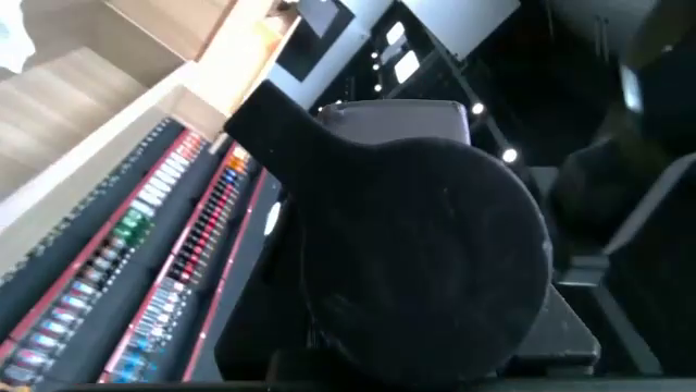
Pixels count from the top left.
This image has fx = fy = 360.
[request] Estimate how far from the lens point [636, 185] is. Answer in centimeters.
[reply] 21.5cm
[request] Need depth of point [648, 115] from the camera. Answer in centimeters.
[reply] 19.7cm
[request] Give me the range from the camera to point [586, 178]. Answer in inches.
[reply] 9.2in
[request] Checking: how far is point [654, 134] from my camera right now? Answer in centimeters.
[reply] 20.4cm
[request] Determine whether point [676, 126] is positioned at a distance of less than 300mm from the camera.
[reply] yes
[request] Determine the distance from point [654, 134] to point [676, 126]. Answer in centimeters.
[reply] 1.1cm
